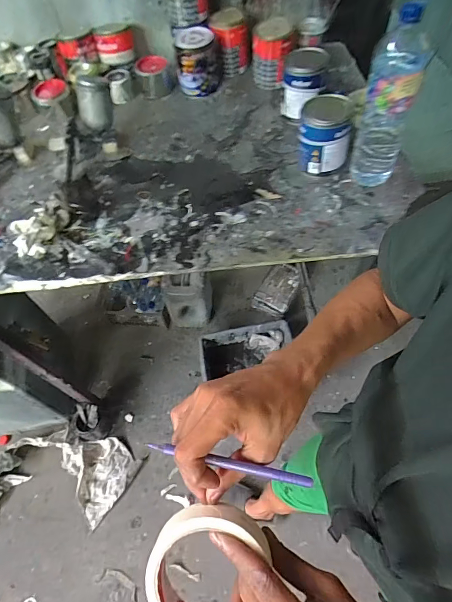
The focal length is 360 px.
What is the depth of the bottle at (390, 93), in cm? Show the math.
Opposite edges: (421, 0), (361, 186)
Physical span ~ 36.9 cm
Apparent span = sqrt((421 - 361)**2 + (186 - 0)**2) = 195 px
Depth = focal length * physical span / apparent span = 360 * 36.9 / 195 = 68.1 cm
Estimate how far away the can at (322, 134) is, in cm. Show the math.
Opposite edges: (326, 93), (323, 175)
Physical span ~ 18.2 cm
Apparent span = sqrt((326 - 323)**2 + (175 - 93)**2) = 82 px
Depth = focal length * physical span / apparent span = 360 * 18.2 / 82 = 79.9 cm
